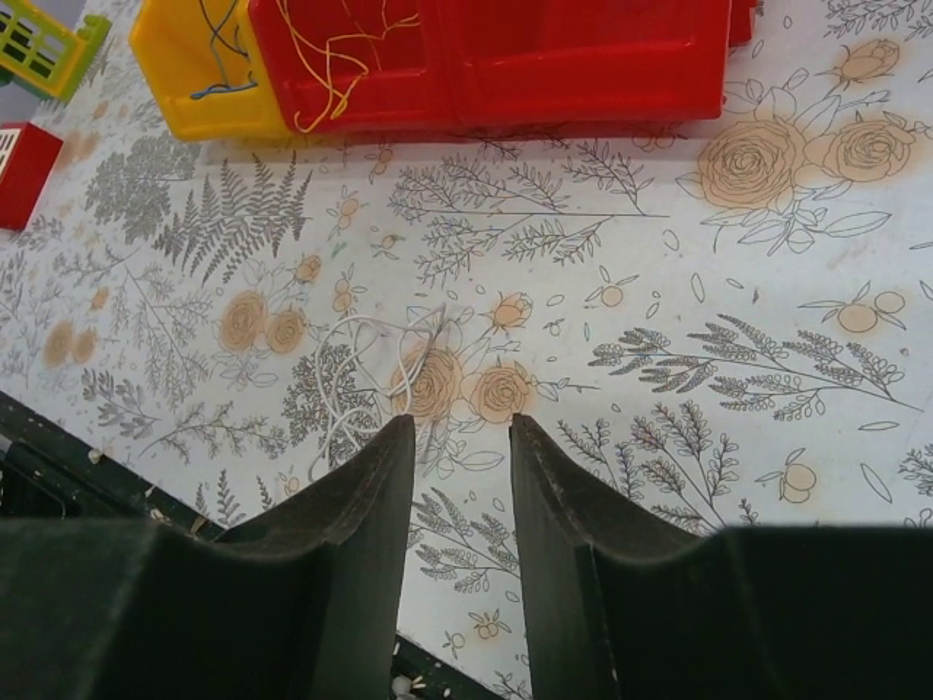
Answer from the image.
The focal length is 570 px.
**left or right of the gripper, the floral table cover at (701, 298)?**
right

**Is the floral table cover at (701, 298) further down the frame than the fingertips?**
no

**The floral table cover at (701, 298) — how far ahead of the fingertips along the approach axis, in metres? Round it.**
0.08 m

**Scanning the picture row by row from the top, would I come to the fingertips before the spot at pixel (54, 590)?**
yes

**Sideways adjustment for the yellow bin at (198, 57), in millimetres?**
left: 187 mm

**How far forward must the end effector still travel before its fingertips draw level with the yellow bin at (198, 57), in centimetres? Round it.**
33 cm

